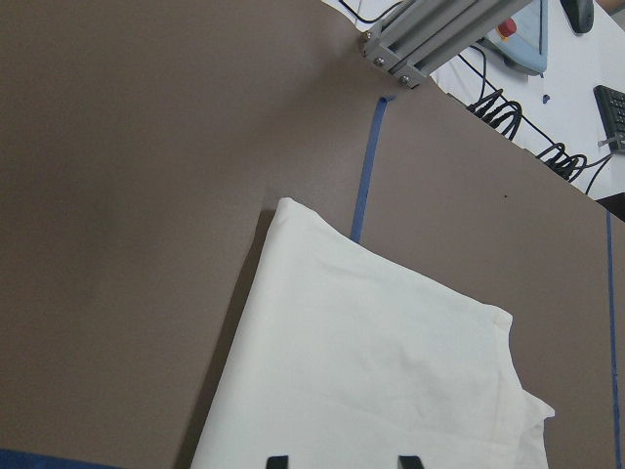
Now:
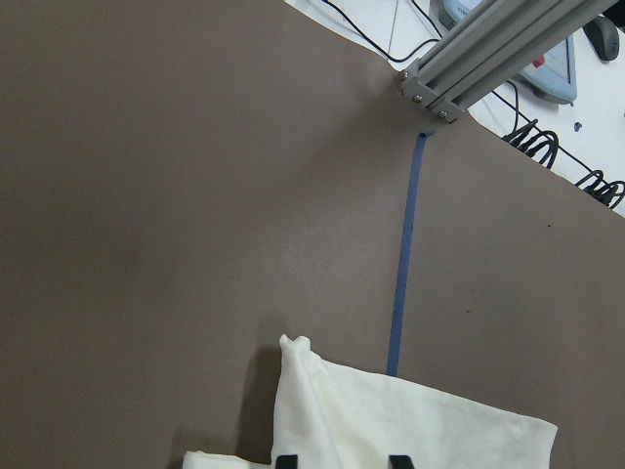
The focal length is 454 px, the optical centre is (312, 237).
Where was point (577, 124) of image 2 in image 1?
[546, 96]
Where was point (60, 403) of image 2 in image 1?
out of view
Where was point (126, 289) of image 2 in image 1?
[62, 247]
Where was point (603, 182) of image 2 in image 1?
[564, 155]
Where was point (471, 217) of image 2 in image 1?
[427, 185]
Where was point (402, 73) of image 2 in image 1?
[365, 34]
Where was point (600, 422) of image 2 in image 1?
[540, 385]
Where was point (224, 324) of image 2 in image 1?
[166, 285]
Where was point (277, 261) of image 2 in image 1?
[225, 223]
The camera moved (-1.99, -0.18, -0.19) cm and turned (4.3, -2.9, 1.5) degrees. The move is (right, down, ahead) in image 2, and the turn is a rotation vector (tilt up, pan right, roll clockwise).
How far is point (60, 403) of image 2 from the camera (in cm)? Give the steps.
Match in image 1: out of view, so can't triangulate
Estimated depth ≈ 23.6 cm
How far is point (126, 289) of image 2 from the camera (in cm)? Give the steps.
Match in image 1: (62, 247)
Lens distortion: small
With the camera's turn undone = (62, 247) rotated by (-4.3, 2.9, -1.5) degrees = (91, 287)
Parallax in x = 91 − 126 = -35 px
Pixels from centre = 91 − 312 = -221 px
Depth = (focal length × move right − pixels from centre × move ahead) / parallax = (454 × (-1.99) − (-221) × (-0.19)) / (-35) = (-903.46 − 41.99) / (-35) = -945.45 / (-35) = 27.0 cm
